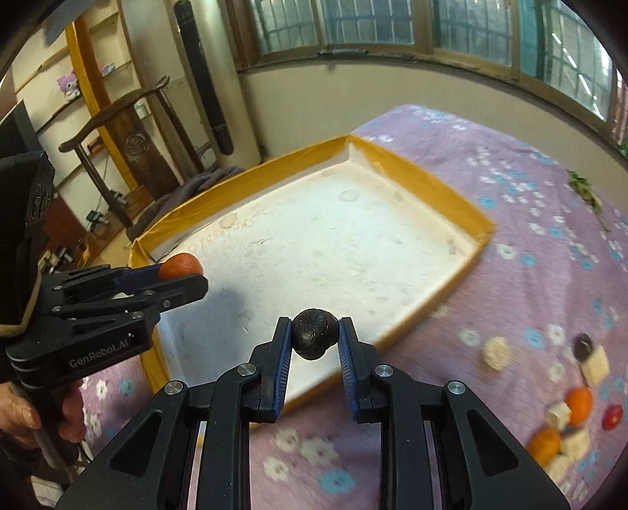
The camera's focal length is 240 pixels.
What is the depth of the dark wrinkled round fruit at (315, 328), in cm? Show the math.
Actual span ≈ 2.5 cm
Opposite edges: (314, 360), (316, 308)
Apparent span = √((316 - 314)² + (360 - 308)²) = 52 px
Depth = focal length · actual span / apparent span = 240 · 2.5 / 52 = 11.5 cm
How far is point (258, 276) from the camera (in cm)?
22.0
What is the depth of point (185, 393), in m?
0.06
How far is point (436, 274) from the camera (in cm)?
20.0
